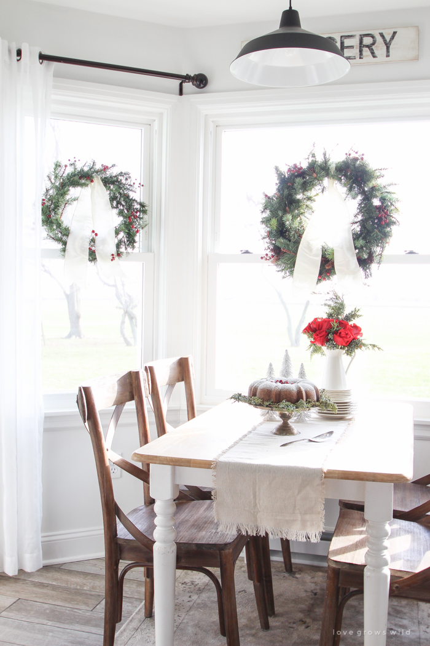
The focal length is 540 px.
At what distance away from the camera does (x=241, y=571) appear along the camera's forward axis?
2580mm

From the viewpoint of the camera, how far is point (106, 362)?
9.41 feet

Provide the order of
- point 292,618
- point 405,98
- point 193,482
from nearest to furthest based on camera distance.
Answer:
point 193,482 → point 292,618 → point 405,98

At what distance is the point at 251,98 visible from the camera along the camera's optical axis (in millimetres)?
2764

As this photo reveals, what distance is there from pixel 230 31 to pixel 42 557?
2.81m

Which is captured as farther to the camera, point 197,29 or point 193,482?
point 197,29

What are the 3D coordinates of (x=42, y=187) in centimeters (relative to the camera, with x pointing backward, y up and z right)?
(-253, 64, -81)

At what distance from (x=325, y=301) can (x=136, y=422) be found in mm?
1172

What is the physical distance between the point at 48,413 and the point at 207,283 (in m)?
1.05

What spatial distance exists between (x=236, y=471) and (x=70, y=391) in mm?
1509

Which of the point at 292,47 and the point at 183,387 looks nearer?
the point at 292,47

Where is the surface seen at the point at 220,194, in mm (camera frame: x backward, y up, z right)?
(-2941, 703, 32)

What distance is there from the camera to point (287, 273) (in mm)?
2752

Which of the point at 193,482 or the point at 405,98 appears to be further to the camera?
the point at 405,98

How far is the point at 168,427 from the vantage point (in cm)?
240

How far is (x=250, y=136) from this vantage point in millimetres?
2908

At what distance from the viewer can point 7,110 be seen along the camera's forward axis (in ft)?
8.23

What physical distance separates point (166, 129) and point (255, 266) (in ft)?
2.82

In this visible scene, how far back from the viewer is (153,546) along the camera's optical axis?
1.73 metres

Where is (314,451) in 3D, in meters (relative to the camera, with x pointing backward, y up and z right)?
(-1.65, -0.39, 0.31)

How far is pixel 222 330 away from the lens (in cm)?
295

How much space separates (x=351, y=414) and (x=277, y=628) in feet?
2.91

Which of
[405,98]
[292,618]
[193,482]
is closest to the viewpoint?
[193,482]
